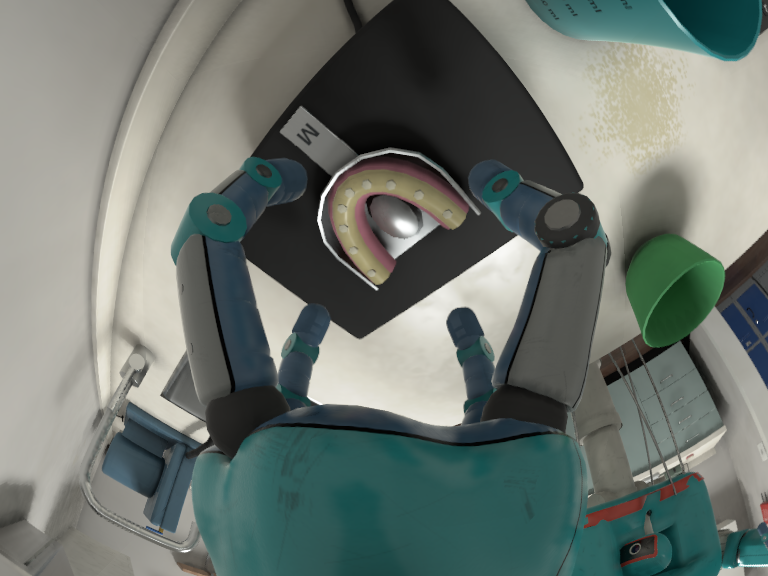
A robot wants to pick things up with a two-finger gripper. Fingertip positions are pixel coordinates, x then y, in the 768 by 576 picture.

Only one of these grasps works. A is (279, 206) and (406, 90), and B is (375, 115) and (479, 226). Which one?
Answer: B

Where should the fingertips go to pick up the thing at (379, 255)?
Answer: [[329, 255], [451, 148]]

